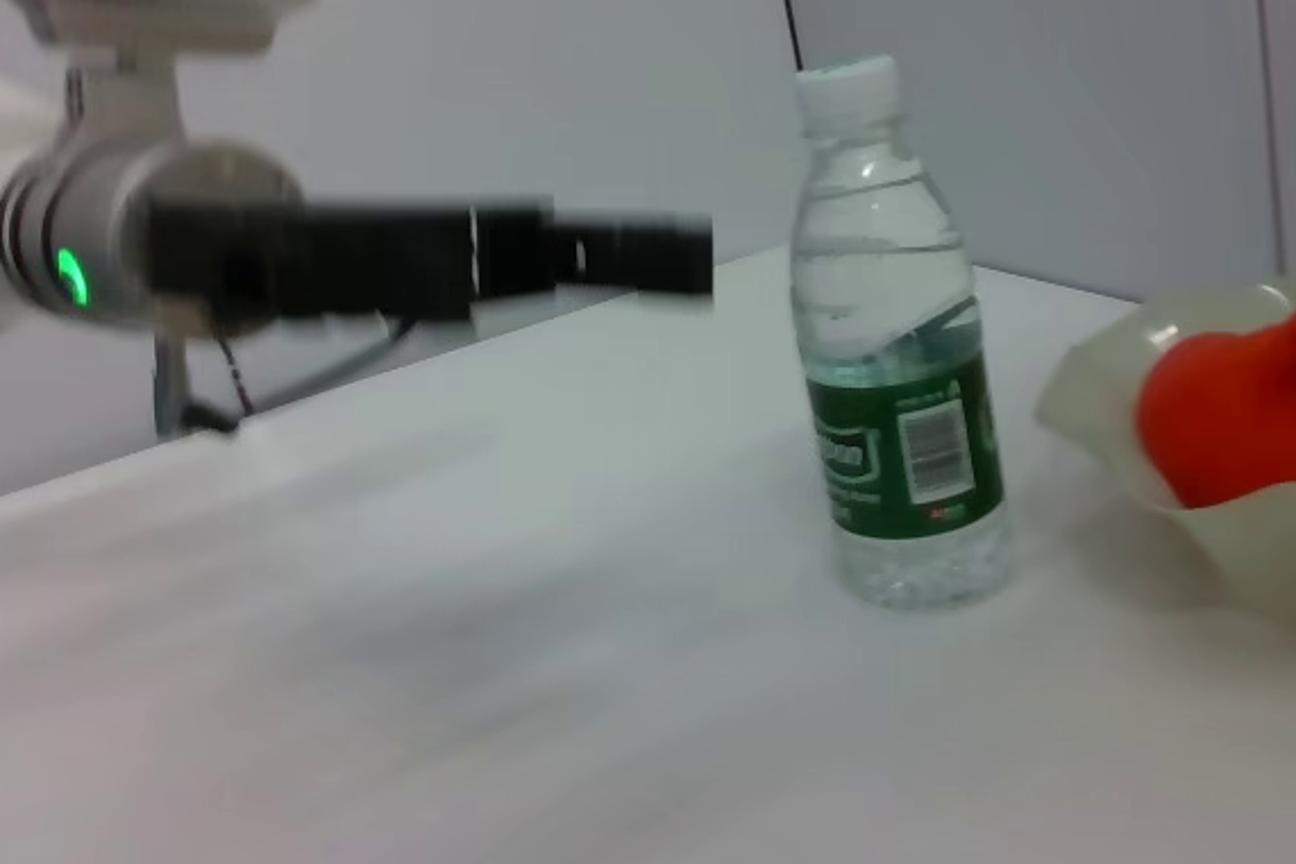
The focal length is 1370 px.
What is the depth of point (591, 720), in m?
0.43
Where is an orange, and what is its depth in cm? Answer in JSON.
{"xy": [1274, 413], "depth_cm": 43.1}
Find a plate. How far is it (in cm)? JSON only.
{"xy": [1104, 400], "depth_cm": 47.9}
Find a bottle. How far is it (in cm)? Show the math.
Pixel: (899, 375)
Edge pixels: (840, 66), (940, 603)
Apparent span = sqrt((940 - 840)^2 + (603 - 66)^2) = 546 px
Actual span: about 17.6 cm
Depth = focal length * actual span / apparent span = 1370 * 17.6 / 546 = 44.2 cm
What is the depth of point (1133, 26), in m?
0.64
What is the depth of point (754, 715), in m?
0.42
